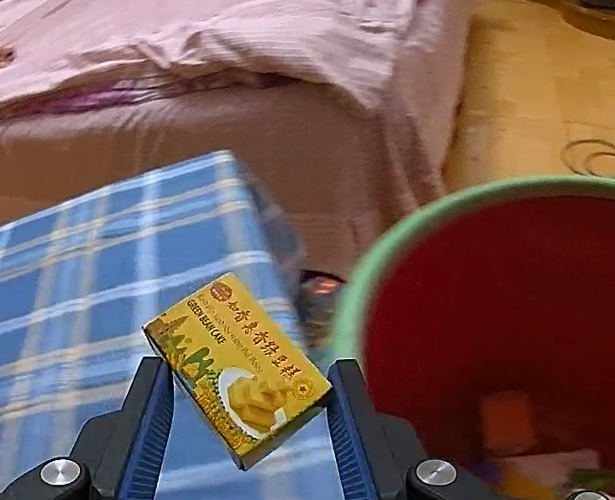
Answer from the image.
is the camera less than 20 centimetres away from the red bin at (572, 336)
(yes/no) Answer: No.
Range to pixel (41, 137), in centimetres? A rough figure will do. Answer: 102 centimetres.
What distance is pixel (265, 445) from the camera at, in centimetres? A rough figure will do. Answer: 11 centimetres.
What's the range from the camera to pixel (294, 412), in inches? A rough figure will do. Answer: 4 inches.
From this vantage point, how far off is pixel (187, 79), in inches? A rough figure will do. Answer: 35 inches.
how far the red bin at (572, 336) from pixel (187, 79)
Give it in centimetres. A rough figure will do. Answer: 76 centimetres.
